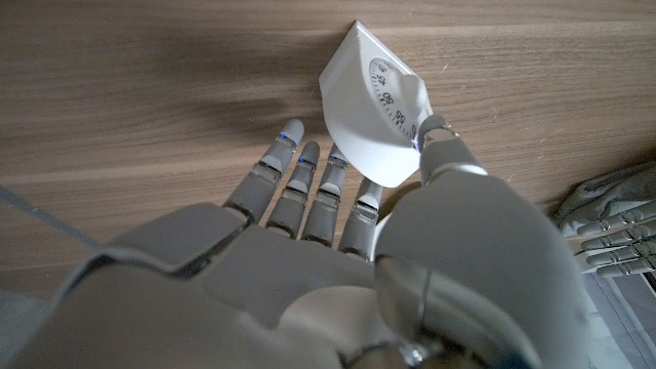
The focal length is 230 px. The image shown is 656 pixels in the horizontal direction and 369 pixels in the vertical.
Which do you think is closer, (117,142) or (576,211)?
(117,142)

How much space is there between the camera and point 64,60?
154 mm

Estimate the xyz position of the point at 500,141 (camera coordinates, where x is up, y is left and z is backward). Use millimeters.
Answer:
(54, -194, -263)

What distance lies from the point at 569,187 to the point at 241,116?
1.625ft

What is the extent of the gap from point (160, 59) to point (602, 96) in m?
0.402

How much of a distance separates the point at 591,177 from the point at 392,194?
33.5 cm

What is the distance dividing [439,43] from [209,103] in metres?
0.186

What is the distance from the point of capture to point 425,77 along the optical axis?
0.636 ft

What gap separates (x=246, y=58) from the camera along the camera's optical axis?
16.7 centimetres

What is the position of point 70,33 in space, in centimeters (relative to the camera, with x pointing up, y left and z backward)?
(9.3, 16.4, -14.4)

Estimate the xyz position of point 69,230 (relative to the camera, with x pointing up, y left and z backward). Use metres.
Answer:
(-0.041, 0.314, -0.274)

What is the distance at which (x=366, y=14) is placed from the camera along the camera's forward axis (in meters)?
0.156

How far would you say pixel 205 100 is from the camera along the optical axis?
18.6 cm

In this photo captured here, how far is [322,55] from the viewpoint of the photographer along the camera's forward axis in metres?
0.171

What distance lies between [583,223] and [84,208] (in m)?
0.713

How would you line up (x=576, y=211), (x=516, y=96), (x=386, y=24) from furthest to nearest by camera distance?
(x=576, y=211)
(x=516, y=96)
(x=386, y=24)

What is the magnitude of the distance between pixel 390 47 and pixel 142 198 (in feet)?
0.948

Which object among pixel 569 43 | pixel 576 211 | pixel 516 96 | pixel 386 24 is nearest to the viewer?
pixel 386 24

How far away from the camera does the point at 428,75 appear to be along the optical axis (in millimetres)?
193

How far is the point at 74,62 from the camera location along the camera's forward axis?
156 mm

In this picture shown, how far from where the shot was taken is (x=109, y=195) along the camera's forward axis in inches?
9.72

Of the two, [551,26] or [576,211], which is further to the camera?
[576,211]
